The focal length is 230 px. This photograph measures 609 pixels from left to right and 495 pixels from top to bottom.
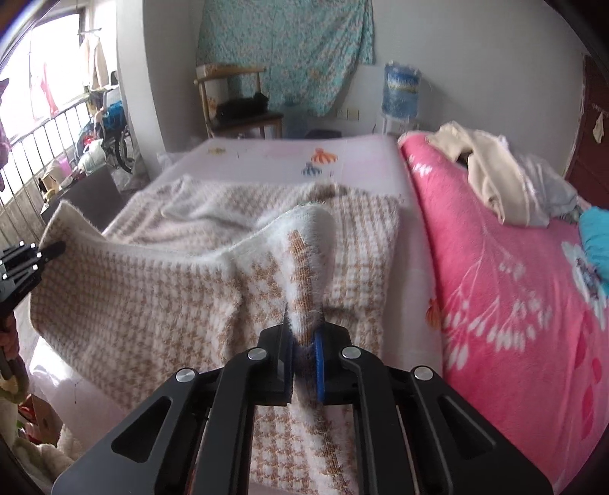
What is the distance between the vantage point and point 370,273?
0.732 ft

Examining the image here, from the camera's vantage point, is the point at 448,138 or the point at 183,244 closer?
the point at 183,244

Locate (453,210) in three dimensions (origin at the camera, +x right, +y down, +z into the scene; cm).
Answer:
(22.8, -6.3, 29.5)

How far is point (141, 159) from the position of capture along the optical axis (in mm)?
1371

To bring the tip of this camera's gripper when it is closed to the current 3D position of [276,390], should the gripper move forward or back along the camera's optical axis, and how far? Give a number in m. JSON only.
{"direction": "back", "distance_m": 0.068}

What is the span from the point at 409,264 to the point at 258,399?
23.7cm

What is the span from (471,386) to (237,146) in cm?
68.3

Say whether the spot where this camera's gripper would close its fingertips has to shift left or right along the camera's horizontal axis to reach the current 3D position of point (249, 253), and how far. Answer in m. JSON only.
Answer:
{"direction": "left", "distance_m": 0.037}

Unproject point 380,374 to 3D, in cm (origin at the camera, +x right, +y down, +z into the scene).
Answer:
(2.5, 3.8, 6.4)

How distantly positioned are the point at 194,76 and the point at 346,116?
1.21m

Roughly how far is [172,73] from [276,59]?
0.75 metres

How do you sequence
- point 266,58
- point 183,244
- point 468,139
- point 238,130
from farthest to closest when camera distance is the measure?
1. point 266,58
2. point 238,130
3. point 468,139
4. point 183,244

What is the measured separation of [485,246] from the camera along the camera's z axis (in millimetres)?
241

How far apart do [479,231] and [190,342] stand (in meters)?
0.36

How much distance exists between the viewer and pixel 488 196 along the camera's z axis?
0.975 ft

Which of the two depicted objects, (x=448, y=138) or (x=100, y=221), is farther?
(x=100, y=221)

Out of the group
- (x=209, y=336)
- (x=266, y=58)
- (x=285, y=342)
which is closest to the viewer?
(x=285, y=342)

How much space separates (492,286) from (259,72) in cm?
151.4

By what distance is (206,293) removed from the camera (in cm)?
15.2

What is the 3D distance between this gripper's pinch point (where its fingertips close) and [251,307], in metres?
0.04

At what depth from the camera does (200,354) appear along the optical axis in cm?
14.8

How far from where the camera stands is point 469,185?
0.34 metres

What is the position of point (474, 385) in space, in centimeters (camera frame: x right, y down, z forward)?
(15.7, 12.0, 14.4)

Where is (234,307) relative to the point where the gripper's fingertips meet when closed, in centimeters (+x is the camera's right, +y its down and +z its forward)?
(-4.5, -0.1, 1.5)

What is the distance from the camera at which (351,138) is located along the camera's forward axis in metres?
0.55

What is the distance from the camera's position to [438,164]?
1.264 feet
